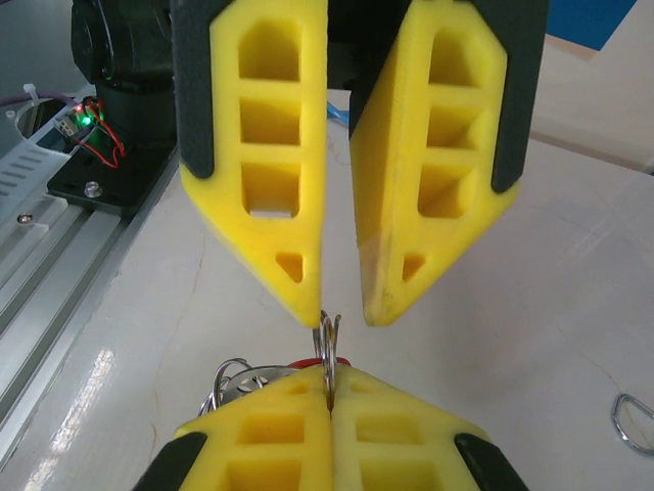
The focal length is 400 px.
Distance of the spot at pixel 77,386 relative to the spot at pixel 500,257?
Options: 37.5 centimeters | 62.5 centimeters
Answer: 37.5 centimeters
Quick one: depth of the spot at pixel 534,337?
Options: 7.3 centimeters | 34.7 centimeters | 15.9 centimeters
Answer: 34.7 centimeters
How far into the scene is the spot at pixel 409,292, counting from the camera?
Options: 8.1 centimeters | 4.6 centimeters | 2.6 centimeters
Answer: 8.1 centimeters
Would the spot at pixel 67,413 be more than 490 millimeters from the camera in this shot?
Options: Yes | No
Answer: No
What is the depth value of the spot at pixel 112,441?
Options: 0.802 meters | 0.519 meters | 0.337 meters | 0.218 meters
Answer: 0.218 meters
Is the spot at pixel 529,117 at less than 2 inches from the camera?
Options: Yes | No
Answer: No
